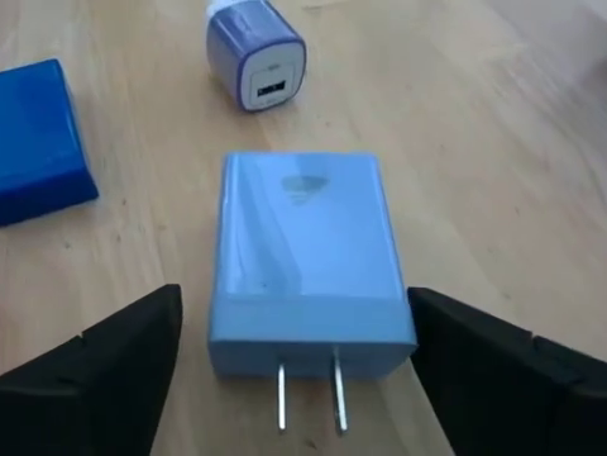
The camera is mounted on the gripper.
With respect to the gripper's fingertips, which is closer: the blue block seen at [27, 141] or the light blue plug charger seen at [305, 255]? the light blue plug charger
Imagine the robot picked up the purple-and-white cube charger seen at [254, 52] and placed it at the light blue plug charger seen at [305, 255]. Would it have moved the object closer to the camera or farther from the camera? closer
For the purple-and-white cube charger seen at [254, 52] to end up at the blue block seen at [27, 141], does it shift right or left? left
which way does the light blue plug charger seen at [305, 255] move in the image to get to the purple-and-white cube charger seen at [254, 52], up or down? up
